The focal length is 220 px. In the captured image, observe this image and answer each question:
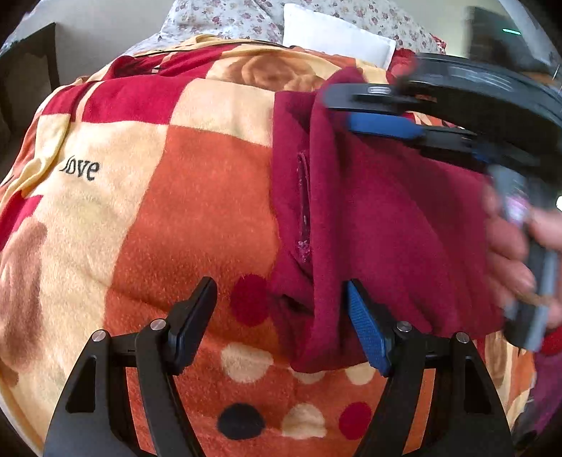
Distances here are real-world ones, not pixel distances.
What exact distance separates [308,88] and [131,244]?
26.8cm

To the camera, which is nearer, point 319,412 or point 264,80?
point 319,412

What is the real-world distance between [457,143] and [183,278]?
20.8 cm

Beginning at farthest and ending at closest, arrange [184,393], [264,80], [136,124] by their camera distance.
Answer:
[264,80] → [136,124] → [184,393]

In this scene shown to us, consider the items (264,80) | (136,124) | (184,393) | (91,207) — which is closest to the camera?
(184,393)

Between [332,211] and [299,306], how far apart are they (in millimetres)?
60

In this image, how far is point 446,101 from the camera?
0.232 ft

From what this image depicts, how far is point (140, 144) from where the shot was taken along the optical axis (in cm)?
14.1

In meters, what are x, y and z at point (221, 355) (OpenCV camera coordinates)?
(-0.034, 0.073, 0.108)

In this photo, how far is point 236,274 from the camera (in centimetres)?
13.5

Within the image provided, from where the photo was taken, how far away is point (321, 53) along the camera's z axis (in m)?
0.347

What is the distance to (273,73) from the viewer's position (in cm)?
22.8

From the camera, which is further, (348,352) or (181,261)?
(181,261)

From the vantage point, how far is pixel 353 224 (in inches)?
5.13

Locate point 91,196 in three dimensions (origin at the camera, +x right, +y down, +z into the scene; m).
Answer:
(-0.139, -0.024, 0.115)

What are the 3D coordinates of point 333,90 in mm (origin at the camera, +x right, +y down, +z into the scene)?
(33, -87, 116)

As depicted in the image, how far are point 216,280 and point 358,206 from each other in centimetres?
10.1

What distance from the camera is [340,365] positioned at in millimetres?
104

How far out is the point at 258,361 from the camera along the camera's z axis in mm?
113

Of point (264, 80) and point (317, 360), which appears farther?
point (264, 80)

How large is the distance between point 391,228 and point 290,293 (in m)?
0.077

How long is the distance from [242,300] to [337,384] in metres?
0.086

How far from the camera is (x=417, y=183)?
0.514ft
